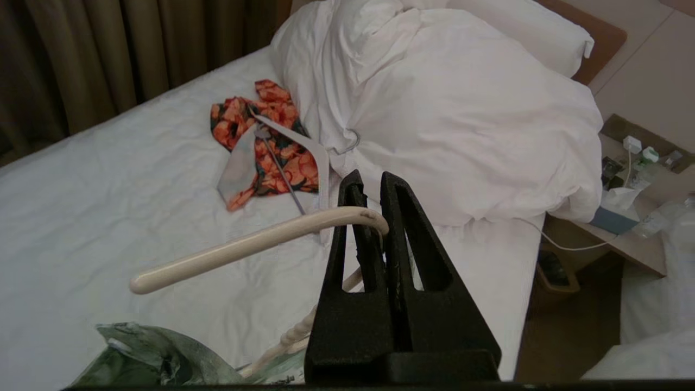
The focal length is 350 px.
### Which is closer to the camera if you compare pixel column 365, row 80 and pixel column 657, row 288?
pixel column 365, row 80

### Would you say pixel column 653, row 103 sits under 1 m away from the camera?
no

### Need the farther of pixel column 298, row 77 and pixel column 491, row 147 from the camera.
pixel column 298, row 77

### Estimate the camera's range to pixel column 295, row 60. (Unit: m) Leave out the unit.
1.107

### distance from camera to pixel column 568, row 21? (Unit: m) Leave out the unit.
1.220

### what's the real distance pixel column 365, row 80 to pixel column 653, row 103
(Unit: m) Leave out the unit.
1.180

